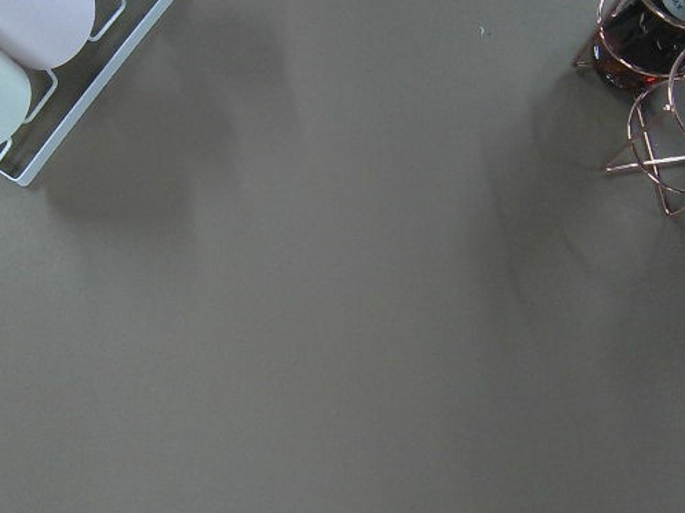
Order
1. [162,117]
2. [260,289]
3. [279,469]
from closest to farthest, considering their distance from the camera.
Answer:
[279,469] → [260,289] → [162,117]

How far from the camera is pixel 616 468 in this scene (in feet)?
1.46

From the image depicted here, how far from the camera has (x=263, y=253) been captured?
483mm

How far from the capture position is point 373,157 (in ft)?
1.64

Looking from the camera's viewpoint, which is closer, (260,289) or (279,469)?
(279,469)

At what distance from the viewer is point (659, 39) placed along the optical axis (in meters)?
0.43

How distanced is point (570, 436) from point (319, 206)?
24.4 cm

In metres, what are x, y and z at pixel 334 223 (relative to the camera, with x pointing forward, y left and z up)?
(0.487, 0.006, 0.025)

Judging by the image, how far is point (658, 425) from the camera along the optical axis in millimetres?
451

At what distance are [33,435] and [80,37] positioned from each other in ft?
0.93

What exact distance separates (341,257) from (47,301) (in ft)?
0.74

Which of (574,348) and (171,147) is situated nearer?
(574,348)

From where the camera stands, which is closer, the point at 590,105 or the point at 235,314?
the point at 235,314

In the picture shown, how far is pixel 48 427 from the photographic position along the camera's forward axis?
0.46 m

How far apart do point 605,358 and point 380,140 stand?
0.23m

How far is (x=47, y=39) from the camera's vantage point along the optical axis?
1.348ft

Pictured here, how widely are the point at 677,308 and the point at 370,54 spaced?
0.986 ft

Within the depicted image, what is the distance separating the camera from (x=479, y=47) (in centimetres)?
51.7

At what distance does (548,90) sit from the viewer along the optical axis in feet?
1.67

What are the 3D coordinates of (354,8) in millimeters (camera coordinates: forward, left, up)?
(528, -9, 202)

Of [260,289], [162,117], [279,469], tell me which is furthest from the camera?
[162,117]

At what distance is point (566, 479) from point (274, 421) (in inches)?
8.10

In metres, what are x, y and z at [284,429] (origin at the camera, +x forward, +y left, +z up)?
(0.454, 0.042, -0.124)
